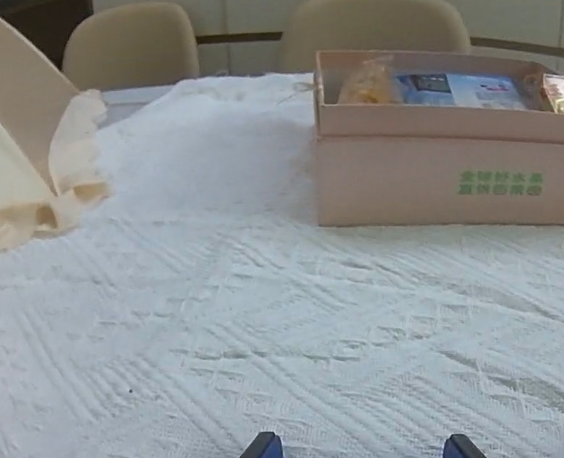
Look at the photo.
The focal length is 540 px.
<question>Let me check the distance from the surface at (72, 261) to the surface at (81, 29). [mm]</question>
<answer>1232</answer>
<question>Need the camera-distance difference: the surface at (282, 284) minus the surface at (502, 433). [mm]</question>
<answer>91</answer>
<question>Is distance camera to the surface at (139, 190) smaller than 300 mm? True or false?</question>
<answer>False.</answer>
